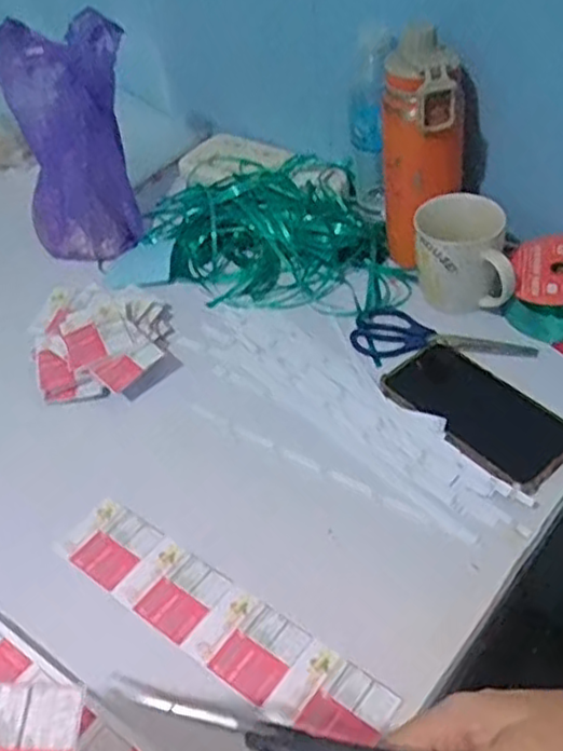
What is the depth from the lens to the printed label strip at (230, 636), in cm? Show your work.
Opposite edges: (75, 526), (376, 736)
True size parallel to the image plane: about 26.1 cm
Size in the image = sqrt((376 - 75)^2 + (736 - 526)^2) = 367 px
Focal length: about 740 px
Distance from the camera = focal length * true size / size in the image = 740 * 26.1 / 367 = 52.6 cm
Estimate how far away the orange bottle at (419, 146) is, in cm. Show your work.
Opposite edges: (411, 23), (411, 270)
True size parallel to the image plane: about 23.7 cm
Size in the image = 270 - 23 = 247 px
Distance from the camera = focal length * true size / size in the image = 740 * 23.7 / 247 = 71.0 cm
